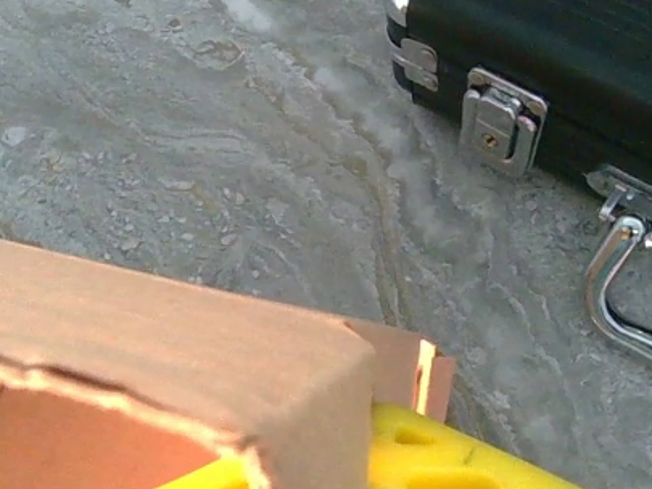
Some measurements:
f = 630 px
How far away from the viewer does the point at (573, 47) sit?
a. 3.8 in b. 6.6 in
b.
I'd like to know the distance between the point at (396, 259) and the point at (573, 47).
a. 7.7 in b. 3.6 in
b.
Tell me how far into the scene the point at (432, 50) sits, measured from the camera.
a. 16.7 in b. 7.7 in
b.
